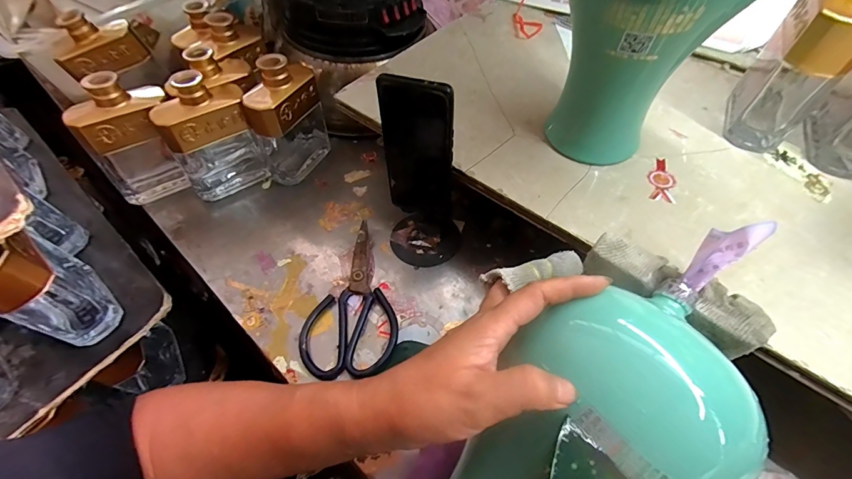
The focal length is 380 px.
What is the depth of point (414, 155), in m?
0.405
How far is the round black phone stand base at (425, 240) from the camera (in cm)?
50.8
